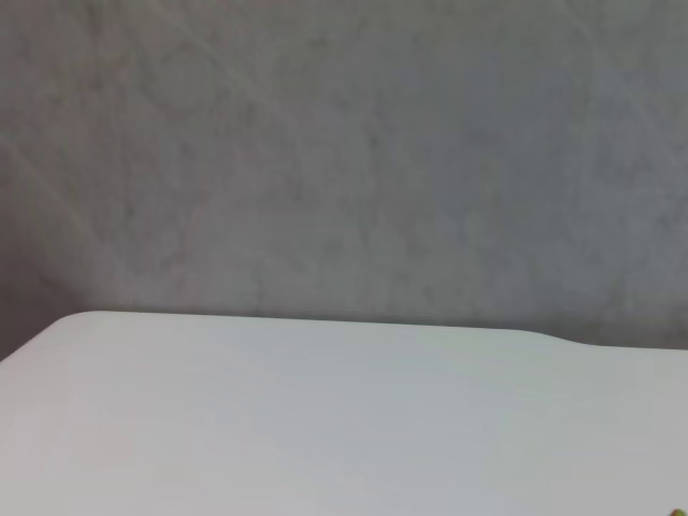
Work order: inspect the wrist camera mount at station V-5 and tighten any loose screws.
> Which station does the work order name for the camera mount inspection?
Station V-5
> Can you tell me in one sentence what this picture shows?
A plain, pale white surface lies in front of a mottled grey backdrop, with a tiny bit of something colourful at the bottom right corner.
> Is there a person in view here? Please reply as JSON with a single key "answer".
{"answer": "no"}
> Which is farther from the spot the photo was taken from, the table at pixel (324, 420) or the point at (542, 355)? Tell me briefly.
The farther one is the point at (542, 355).
